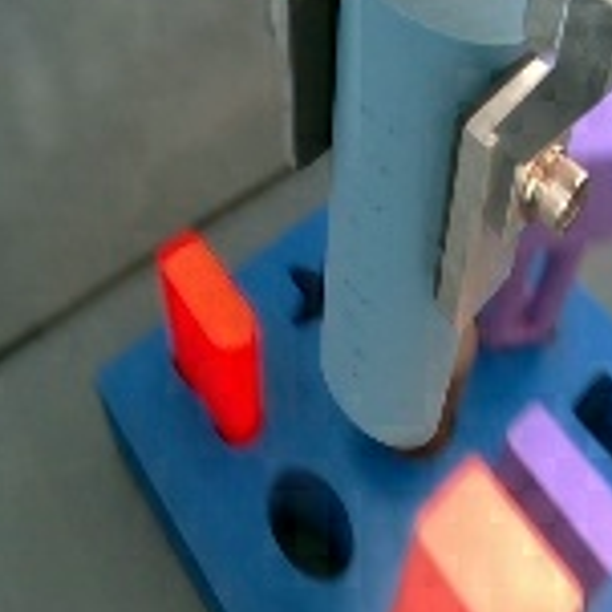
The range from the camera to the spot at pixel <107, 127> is 38.7 cm.
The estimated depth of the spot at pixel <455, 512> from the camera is 16.8 cm.
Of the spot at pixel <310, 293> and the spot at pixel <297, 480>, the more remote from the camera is the spot at pixel <310, 293>.
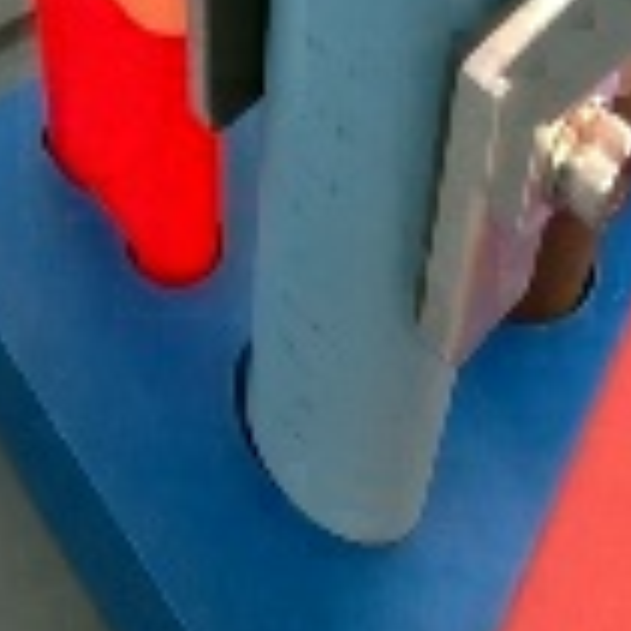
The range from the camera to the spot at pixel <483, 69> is 11.7 cm.
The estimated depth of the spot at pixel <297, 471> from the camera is 18.2 cm.
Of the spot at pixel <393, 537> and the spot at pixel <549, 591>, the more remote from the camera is the spot at pixel <393, 537>.
